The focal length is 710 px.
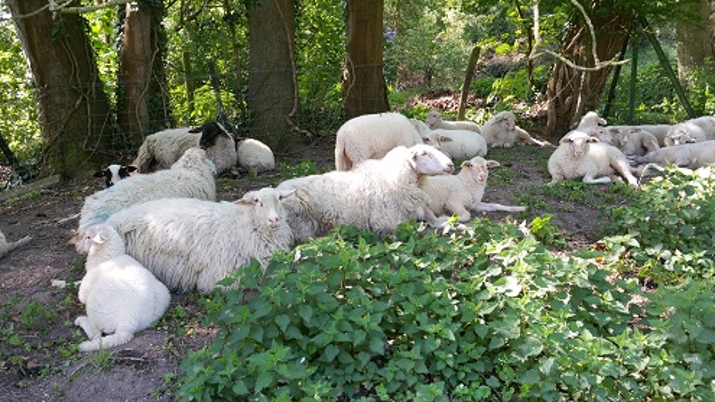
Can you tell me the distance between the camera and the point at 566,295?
4.55m

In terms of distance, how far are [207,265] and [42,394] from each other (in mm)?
1683

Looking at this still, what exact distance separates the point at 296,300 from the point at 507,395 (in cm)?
135

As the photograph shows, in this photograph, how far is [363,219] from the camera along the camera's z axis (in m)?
6.54

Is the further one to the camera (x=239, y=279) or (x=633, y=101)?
(x=633, y=101)

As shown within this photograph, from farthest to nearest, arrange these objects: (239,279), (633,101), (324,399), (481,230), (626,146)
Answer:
(633,101) > (626,146) > (481,230) > (239,279) > (324,399)

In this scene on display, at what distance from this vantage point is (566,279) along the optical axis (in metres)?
4.62

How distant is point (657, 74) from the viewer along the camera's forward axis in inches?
563

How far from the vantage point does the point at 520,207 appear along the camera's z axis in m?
7.30

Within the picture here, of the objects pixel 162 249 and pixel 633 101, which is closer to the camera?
pixel 162 249

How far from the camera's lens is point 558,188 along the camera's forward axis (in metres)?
8.08

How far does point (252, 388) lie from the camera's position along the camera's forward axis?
3.85 m

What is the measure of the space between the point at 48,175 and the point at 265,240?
5700 millimetres

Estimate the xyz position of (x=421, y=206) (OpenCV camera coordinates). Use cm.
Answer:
(60, 5, 672)

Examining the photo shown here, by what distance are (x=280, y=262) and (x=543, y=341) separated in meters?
1.73

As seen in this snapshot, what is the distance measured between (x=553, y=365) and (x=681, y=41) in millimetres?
14192

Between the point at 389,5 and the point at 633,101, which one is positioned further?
the point at 389,5

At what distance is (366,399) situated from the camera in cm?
398

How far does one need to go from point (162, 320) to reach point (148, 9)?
6.58 m

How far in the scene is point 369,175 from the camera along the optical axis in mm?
6729

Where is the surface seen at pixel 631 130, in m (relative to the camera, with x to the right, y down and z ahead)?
(3.93, -1.00, 10.17)

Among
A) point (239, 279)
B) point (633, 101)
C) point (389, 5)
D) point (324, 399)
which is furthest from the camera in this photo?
point (389, 5)

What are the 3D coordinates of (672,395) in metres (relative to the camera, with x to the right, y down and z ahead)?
(1.77, 1.09, 3.94)
